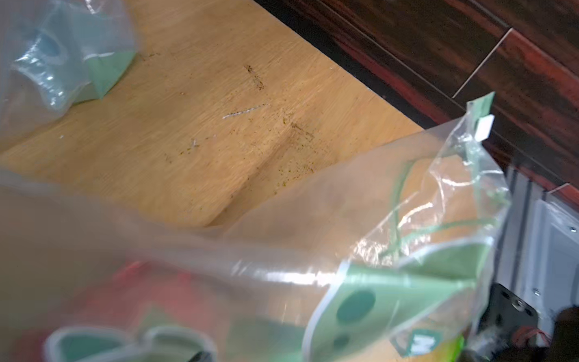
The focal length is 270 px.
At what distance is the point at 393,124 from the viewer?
15.89 inches

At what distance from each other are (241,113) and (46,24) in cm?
17.2

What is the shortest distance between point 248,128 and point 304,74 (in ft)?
0.419

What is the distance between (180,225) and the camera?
0.279 metres

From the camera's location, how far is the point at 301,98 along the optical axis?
0.389 meters

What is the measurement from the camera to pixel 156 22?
1.305 ft

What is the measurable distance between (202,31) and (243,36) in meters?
0.054

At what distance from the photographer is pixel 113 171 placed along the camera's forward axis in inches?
11.55

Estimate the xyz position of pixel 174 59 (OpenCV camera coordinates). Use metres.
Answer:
(-0.137, -0.137, 0.375)

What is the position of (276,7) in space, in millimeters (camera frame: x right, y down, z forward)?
(-16, -272, 497)

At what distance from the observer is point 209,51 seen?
39.5cm

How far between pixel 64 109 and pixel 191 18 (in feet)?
0.656

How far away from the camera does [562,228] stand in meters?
0.368

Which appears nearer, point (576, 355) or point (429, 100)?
point (576, 355)

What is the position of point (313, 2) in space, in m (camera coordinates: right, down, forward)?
(0.042, -0.263, 0.459)

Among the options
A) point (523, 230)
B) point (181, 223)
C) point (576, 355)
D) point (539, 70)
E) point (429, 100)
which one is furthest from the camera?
point (429, 100)

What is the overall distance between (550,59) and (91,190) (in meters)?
0.523

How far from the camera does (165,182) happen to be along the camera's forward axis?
0.297 m

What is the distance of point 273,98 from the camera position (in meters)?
0.380

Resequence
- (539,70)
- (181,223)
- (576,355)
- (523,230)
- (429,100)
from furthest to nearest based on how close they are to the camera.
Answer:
(429,100) > (523,230) > (539,70) > (181,223) > (576,355)

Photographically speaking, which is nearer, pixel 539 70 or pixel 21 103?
pixel 21 103

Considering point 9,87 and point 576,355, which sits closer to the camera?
point 576,355

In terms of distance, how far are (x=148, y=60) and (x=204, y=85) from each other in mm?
66
